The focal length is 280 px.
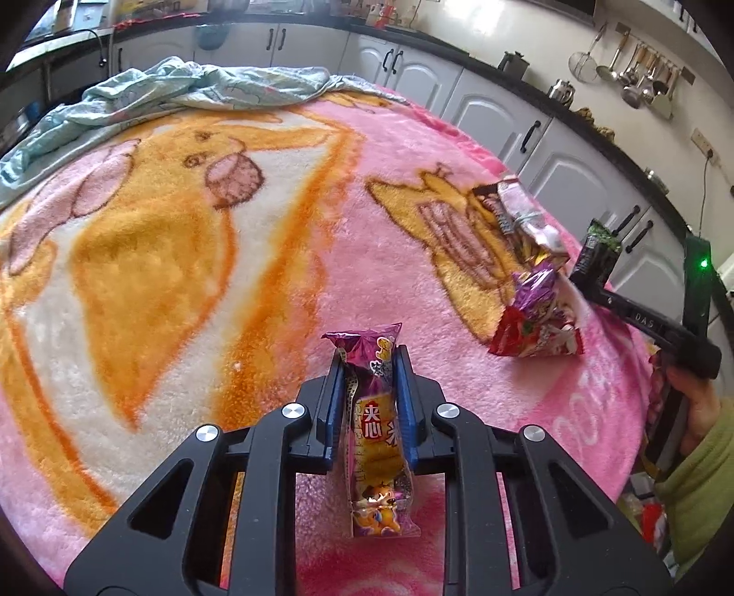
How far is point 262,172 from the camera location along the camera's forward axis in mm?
202

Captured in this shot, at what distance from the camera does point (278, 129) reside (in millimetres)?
258

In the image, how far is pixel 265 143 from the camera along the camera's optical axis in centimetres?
23.3

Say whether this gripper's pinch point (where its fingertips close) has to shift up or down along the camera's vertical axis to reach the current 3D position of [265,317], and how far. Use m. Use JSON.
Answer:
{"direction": "up", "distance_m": 0.022}

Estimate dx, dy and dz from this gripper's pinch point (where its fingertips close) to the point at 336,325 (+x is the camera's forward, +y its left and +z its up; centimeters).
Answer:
(1.1, 1.5, 1.8)

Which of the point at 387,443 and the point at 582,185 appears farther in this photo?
the point at 582,185

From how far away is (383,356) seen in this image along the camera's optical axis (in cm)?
10.7

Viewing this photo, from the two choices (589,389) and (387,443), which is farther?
(589,389)

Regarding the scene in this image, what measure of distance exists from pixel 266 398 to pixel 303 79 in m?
0.473

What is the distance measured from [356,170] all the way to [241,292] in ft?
0.527

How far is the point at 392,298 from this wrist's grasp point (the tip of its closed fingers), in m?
0.047

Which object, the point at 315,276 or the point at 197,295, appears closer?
the point at 197,295

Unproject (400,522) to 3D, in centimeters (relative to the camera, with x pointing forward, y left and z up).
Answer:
(7.4, -1.2, -8.0)

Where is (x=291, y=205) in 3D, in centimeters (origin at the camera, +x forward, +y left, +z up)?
(18.6, 5.2, 6.0)

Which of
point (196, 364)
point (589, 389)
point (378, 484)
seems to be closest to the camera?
point (378, 484)

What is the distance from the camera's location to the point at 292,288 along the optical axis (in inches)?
5.78

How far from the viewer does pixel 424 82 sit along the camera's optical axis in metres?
0.923

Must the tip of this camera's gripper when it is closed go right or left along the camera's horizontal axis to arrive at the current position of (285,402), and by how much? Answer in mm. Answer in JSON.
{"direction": "left", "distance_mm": 34}

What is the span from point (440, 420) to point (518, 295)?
0.427 feet

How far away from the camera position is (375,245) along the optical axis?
0.606 ft

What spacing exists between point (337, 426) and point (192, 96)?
0.402 m

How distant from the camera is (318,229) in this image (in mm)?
179

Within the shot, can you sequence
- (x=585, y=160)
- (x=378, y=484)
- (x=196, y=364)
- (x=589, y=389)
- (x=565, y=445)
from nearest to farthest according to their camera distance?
(x=378, y=484) → (x=196, y=364) → (x=565, y=445) → (x=589, y=389) → (x=585, y=160)

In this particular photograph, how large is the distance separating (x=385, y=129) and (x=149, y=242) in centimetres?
31.4

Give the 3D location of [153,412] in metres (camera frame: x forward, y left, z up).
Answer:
(0.087, 0.091, -0.052)

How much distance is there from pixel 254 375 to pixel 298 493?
0.177 ft

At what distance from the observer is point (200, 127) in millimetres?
229
